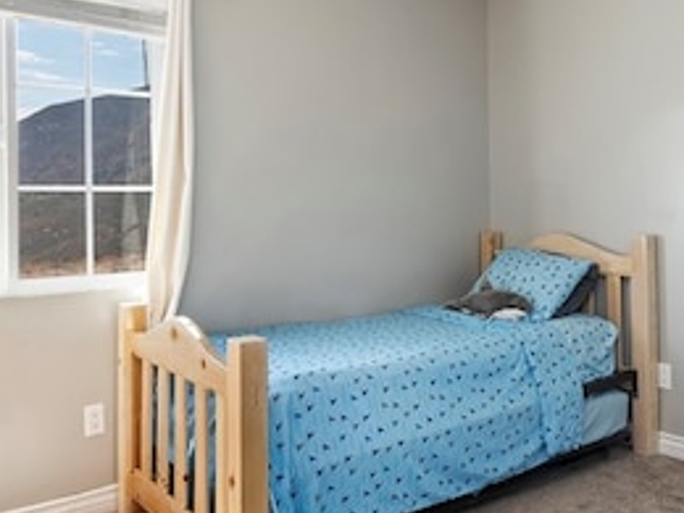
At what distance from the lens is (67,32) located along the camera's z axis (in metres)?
2.90

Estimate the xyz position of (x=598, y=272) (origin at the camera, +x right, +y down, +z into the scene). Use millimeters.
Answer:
(1245, 73, 3417)

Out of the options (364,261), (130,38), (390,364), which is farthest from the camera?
(364,261)

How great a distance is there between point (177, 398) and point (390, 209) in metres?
1.60

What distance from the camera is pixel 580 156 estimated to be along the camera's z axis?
356 centimetres

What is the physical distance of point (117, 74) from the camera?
119 inches

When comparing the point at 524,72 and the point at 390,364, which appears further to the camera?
the point at 524,72

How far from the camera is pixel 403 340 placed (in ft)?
9.67

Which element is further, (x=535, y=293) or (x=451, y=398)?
(x=535, y=293)

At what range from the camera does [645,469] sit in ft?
10.3

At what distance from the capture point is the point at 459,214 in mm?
3996

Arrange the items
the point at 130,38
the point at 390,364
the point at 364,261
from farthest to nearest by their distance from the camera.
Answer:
1. the point at 364,261
2. the point at 130,38
3. the point at 390,364

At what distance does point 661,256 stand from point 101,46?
2.56 metres

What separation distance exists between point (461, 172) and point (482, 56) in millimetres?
687

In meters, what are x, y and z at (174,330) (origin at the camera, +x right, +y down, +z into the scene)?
(-0.54, 0.24, 2.56)

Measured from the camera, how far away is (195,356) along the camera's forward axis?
7.81ft

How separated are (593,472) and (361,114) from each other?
197 centimetres

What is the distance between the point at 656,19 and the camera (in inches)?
124

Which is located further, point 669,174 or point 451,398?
point 669,174

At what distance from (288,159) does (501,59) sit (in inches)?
57.0

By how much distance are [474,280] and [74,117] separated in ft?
7.21

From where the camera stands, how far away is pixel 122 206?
120 inches

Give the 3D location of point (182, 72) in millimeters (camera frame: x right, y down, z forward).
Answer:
(-609, -733, 2940)
